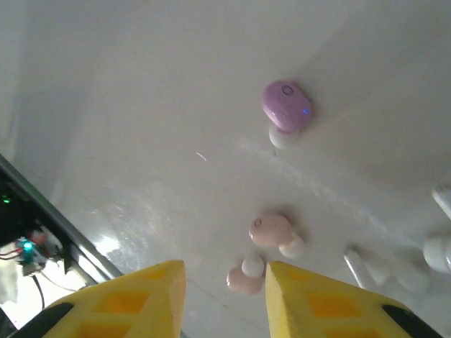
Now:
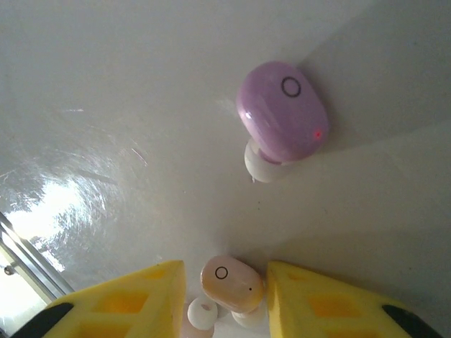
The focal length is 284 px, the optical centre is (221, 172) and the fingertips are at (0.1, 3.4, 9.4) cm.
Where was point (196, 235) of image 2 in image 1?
[243, 205]
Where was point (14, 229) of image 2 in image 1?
[96, 248]
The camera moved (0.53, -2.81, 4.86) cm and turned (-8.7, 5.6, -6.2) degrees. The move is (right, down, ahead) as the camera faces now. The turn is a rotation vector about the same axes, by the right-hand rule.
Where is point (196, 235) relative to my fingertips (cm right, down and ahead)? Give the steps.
Same point in image 1: (243, 205)
Lens distortion: small
Corrected for the turn = (243, 205) rotated by (8.7, -5.6, 6.2) degrees = (214, 162)
Shift in y = 162 - 235 = -73 px
Pixels from centre = 162 - 172 = -10 px
Depth = (focal length * move down - pixels from centre * move ahead) / shift = (284 * (-2.81) - (-10) * 4.86) / (-73) = (-798.04 - (-48.6)) / (-73) = -749.44 / (-73) = 10.3 cm
Right of the camera = (x - centre x) * depth / focal length = (196 - 221) * 10.3 / 284 = -0.9 cm
Down from the camera = (y - centre y) * depth / focal length = (235 - 172) * 10.3 / 284 = 2.3 cm
Offset = (right, down, depth) - fingertips = (-0.9, 2.3, 10.3) - (0.1, 3.4, 9.4) = (-1.0, -1.1, 0.9) cm
Between the fingers? maybe
